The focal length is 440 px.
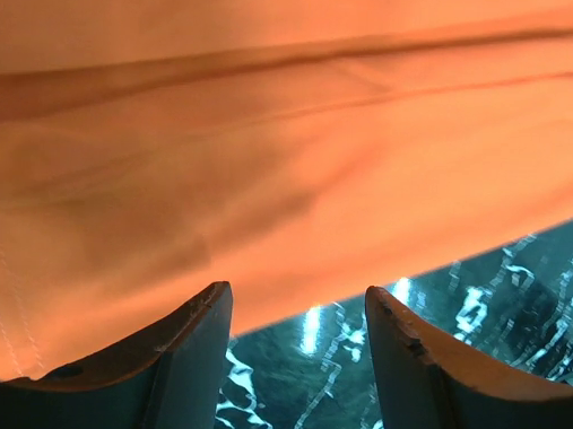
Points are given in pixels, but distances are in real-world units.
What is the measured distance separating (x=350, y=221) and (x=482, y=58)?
7.6cm

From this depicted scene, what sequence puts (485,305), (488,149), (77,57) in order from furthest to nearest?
(485,305) → (488,149) → (77,57)

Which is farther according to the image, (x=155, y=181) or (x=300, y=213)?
(x=300, y=213)

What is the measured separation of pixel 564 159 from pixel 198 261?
7.36 inches

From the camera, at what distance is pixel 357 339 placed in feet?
0.787

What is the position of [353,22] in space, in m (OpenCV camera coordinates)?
(0.019, -0.056, 0.130)

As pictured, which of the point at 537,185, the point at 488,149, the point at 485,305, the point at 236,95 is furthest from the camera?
the point at 485,305

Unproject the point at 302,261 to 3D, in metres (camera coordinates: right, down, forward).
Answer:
(0.006, 0.019, 0.178)

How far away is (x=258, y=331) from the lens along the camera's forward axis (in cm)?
20.1

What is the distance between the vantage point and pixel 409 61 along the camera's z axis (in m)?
0.144

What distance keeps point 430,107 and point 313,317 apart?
110mm

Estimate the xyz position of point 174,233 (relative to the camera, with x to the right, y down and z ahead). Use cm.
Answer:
(-3.6, 0.6, 14.5)

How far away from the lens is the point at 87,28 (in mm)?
102

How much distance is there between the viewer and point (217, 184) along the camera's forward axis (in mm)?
141

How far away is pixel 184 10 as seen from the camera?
10.9 cm

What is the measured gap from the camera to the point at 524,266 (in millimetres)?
277

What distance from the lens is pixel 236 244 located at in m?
0.160

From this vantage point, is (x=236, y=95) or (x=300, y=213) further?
(x=300, y=213)

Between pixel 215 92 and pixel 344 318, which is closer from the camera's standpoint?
pixel 215 92

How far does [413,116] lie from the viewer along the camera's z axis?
0.522 ft

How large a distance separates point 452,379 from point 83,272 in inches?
4.47

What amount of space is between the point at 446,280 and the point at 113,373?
0.690ft
